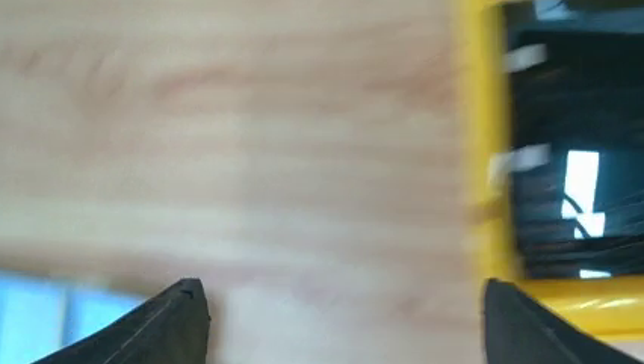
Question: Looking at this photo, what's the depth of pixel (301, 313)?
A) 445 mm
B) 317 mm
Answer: B

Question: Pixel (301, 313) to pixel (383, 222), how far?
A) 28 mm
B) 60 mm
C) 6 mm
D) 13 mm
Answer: B

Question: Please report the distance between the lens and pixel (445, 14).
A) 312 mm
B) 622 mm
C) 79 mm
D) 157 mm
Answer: A

